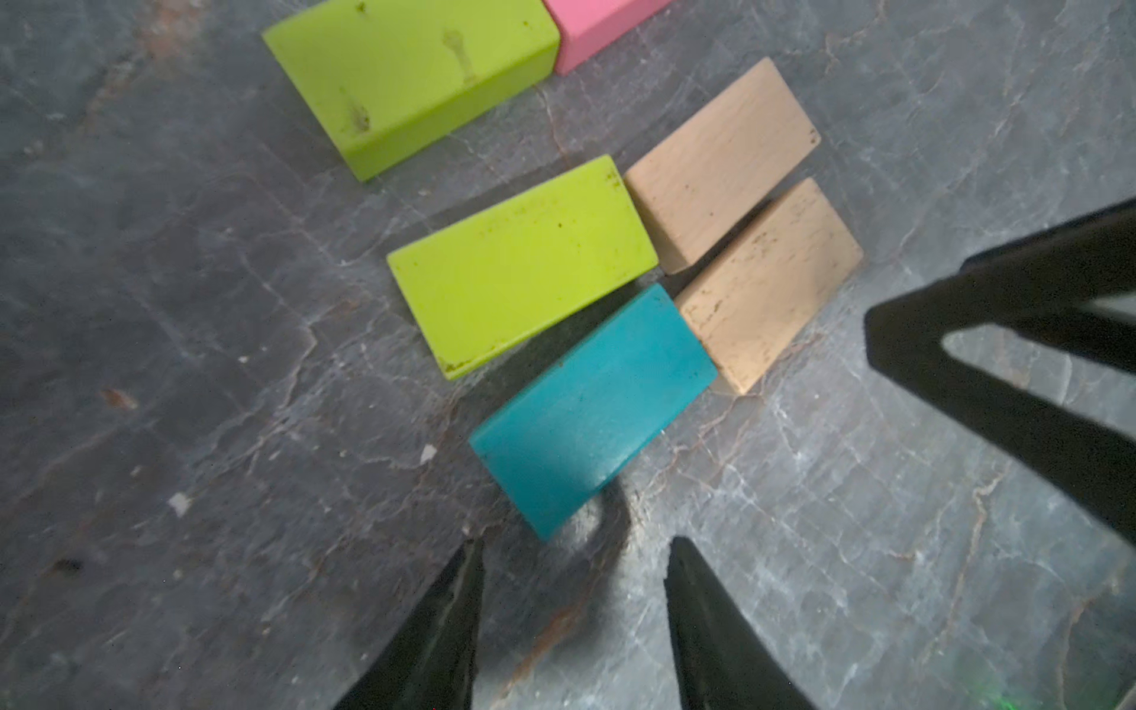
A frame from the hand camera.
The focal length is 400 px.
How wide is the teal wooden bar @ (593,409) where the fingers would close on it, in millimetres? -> 30 mm wide.
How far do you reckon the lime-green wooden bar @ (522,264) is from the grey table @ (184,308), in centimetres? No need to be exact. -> My estimate is 8 cm.
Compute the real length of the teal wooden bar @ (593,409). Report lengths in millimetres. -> That's around 60 mm.
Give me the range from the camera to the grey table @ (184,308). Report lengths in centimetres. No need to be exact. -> About 9 cm from the camera.
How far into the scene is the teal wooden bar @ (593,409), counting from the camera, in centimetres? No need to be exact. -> About 10 cm from the camera.
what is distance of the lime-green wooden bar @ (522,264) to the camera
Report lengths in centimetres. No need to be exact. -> Estimated at 10 cm.
